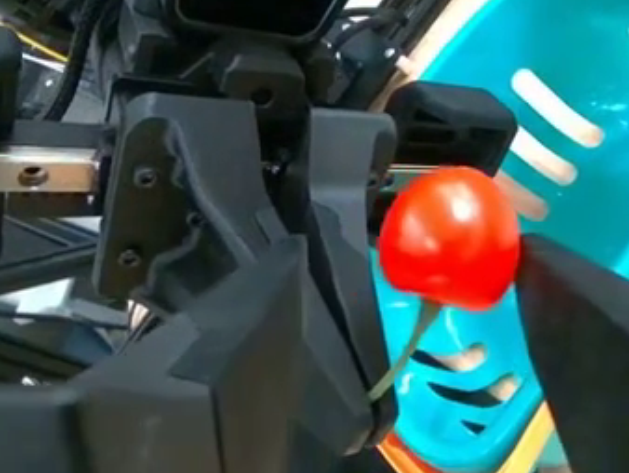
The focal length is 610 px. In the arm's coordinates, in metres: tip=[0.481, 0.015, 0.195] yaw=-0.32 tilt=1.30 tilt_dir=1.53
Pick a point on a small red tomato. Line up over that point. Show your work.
Small red tomato: pixel (451, 222)
Where the gripper would land: (420, 258)
Gap right in the picture ~ 0.011 m
Gap up in the picture ~ -0.002 m
Picture right, in the arm's axes = (cos(yaw), sin(yaw)) = (cos(-0.32), sin(-0.32)) = (0.949, -0.315)
Picture up, in the arm's axes = (-sin(yaw), cos(yaw)) = (0.315, 0.949)
Move = gap right * picture right + gap up * picture up = 0.011 * (0.949, -0.315) + (-0.002) * (0.315, 0.949) = (0.010, -0.005) m
New position = tip + move = (0.481, 0.015) + (0.010, -0.005) = (0.491, 0.010) m
Length of the move = sqrt(0.010**2 + (-0.005)**2) = 0.011 m
Lined up to begin with (within 0.02 m)? 0.011 < 0.02, so yes
